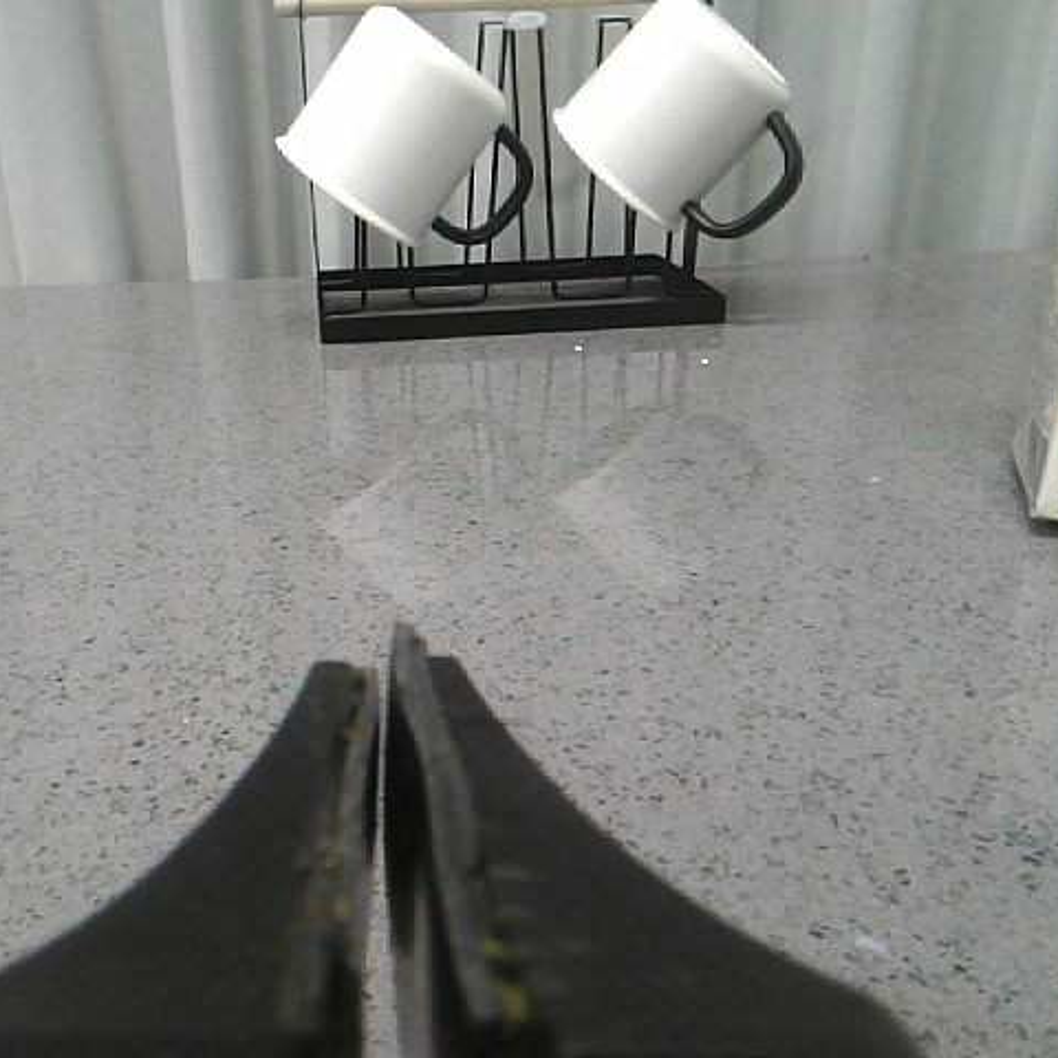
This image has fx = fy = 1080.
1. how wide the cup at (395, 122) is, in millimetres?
86 mm
